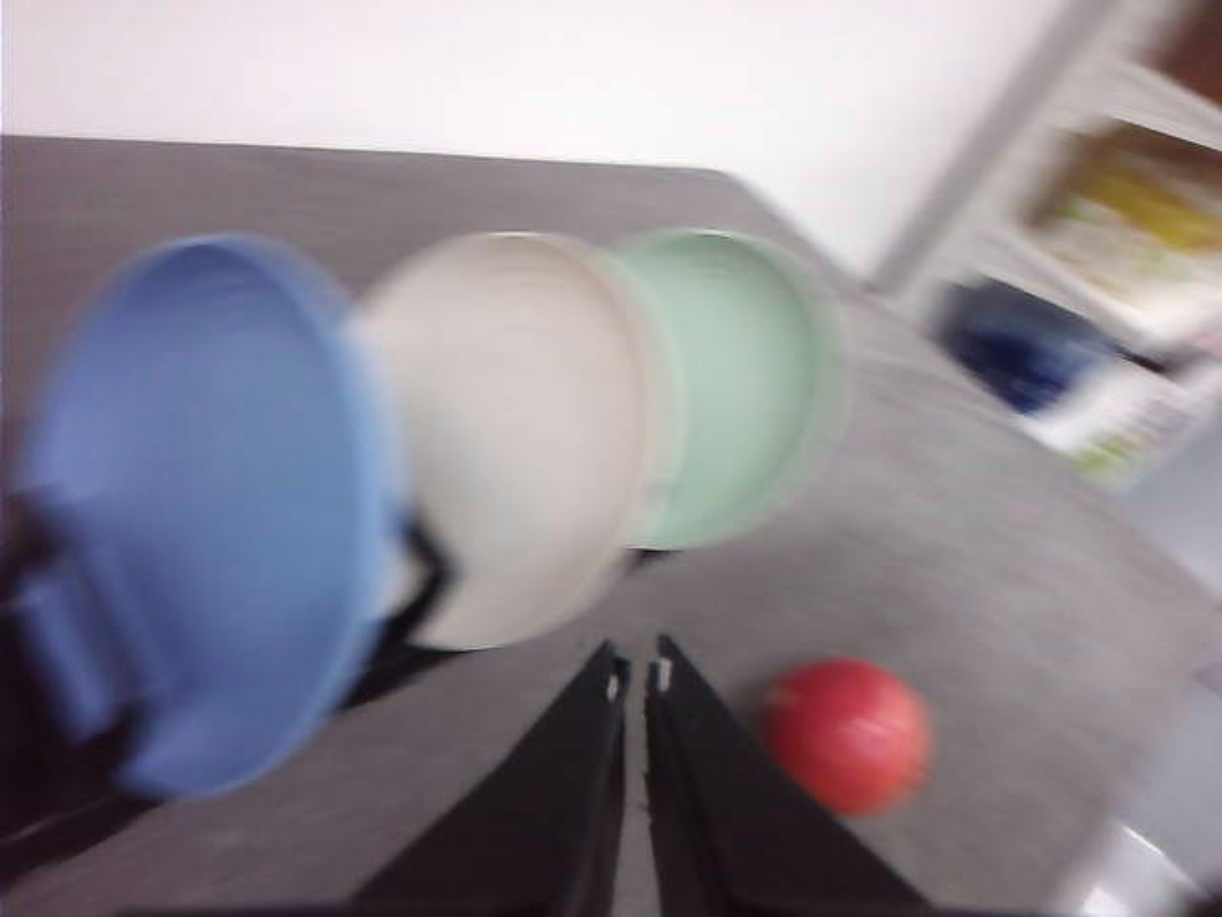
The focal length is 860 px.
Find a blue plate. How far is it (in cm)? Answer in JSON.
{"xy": [210, 469], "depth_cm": 36.2}
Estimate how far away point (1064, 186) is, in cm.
161.3
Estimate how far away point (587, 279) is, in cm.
42.3
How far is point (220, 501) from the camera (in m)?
0.359
